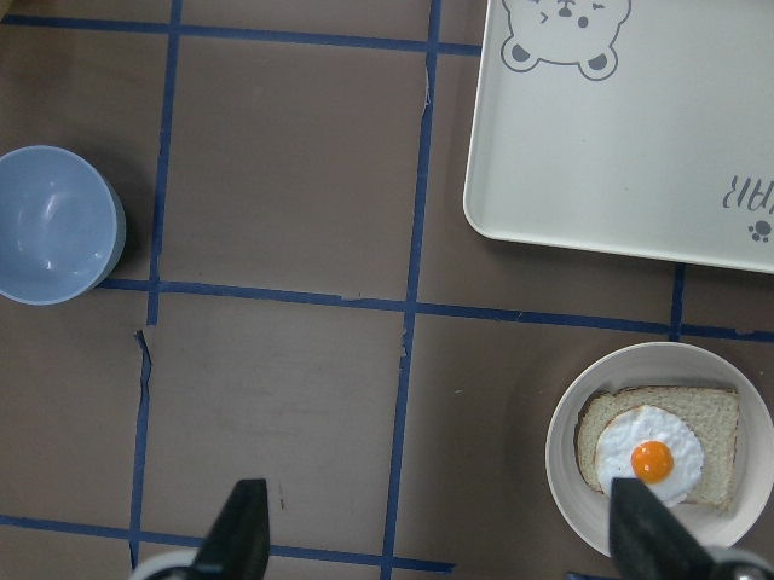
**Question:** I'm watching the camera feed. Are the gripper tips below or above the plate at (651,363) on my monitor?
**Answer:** below

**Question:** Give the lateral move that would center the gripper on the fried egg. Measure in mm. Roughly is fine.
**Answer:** 206 mm right

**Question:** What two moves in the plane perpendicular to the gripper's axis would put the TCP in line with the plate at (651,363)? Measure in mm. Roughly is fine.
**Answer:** 217 mm right, 44 mm down

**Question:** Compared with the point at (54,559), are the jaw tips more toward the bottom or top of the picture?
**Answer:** top

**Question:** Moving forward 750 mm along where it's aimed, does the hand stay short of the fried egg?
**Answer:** no

